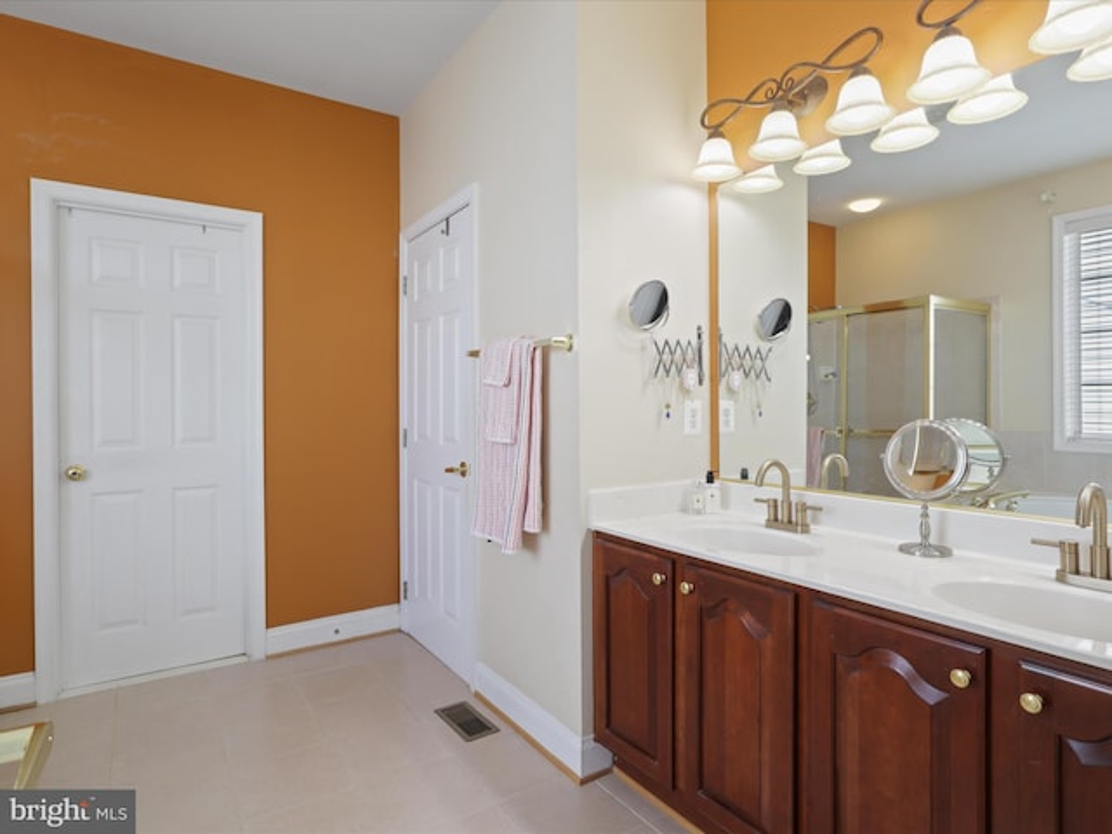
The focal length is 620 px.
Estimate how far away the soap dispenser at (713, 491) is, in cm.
229.0
